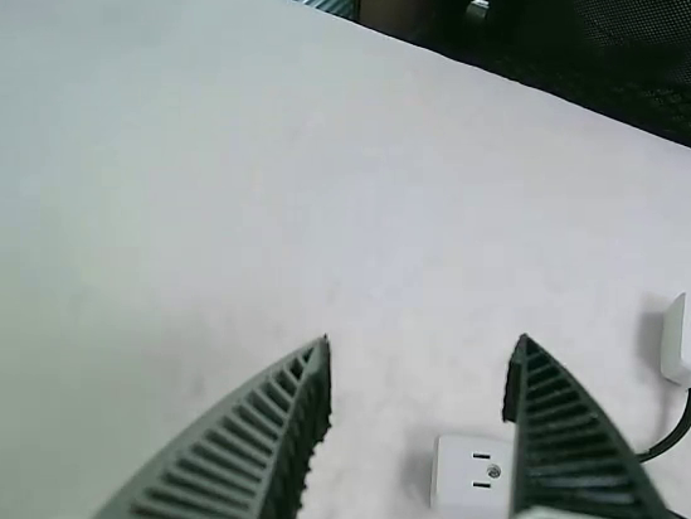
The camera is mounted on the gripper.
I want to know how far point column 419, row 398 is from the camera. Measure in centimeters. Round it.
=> approximately 28 cm
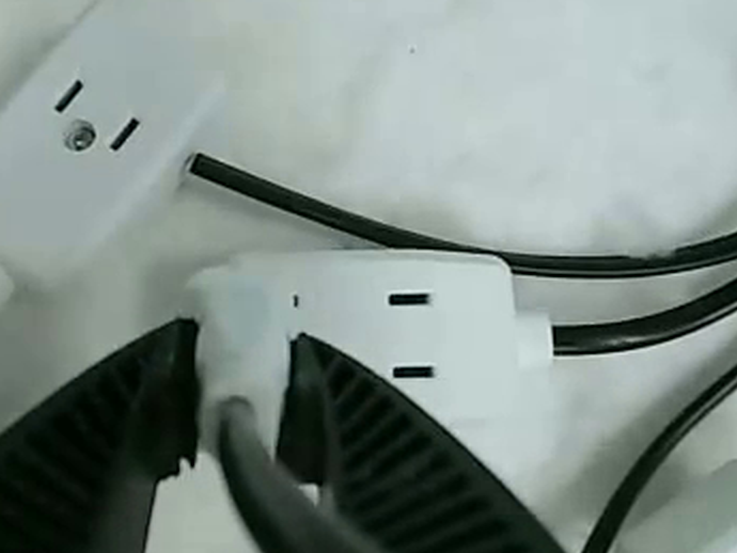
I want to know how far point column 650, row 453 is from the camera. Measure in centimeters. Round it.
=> approximately 17 cm
